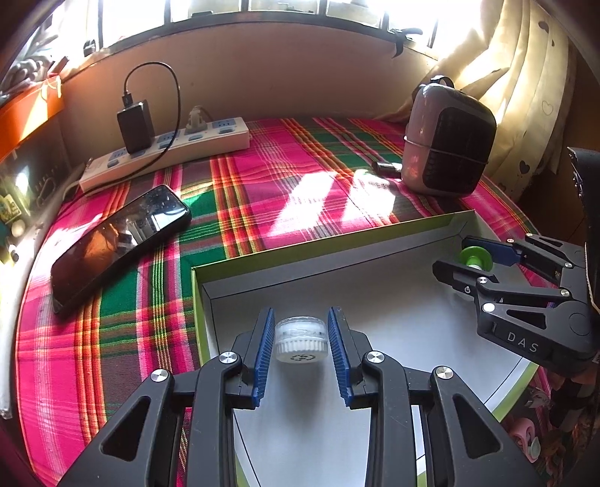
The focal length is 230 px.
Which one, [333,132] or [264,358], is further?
[333,132]

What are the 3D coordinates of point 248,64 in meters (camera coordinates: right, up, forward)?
(-0.089, 0.333, 0.294)

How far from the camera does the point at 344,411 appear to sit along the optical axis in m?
0.103

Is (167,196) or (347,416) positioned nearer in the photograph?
(347,416)

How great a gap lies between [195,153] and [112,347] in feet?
0.783

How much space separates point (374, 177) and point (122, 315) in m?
0.283

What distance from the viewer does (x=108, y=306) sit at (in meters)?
0.127

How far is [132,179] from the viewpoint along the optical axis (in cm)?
23.2

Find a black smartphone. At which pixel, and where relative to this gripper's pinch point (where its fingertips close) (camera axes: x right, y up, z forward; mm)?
[120, 240], offset (-153, 47, 23)

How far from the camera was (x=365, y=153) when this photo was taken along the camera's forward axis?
0.297 meters

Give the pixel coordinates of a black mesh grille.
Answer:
[446,154]

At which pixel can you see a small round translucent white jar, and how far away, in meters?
[301, 339], 0.105 meters

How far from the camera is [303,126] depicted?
34.6 cm

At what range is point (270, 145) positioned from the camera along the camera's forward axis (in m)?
0.289

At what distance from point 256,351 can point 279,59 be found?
1.450ft

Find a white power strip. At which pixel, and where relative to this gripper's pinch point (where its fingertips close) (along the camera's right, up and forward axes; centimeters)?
(169,154), offset (-16.4, 16.1, 10.6)

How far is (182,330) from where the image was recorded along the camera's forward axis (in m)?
0.126

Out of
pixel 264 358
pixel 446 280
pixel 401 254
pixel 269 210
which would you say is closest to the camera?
pixel 264 358

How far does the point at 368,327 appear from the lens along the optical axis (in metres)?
0.136

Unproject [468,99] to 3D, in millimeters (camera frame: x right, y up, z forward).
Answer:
(173, 160, 148)

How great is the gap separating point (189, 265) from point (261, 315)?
0.081m
